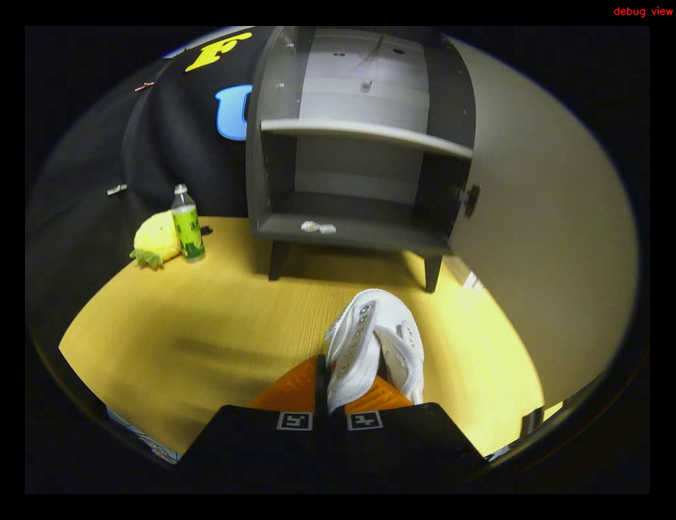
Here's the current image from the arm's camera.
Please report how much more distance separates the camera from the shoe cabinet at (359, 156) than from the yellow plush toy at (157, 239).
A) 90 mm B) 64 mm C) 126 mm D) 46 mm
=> C
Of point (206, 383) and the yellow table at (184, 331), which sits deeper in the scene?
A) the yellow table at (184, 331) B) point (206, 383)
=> A
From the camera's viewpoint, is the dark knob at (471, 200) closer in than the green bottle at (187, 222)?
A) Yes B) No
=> A
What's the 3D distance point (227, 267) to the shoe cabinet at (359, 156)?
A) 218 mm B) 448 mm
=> B
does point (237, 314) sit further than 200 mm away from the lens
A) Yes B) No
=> A
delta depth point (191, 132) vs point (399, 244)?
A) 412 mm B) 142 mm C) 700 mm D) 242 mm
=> B
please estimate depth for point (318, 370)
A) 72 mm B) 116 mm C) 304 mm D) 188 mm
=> B
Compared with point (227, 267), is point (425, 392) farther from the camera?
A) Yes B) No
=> B
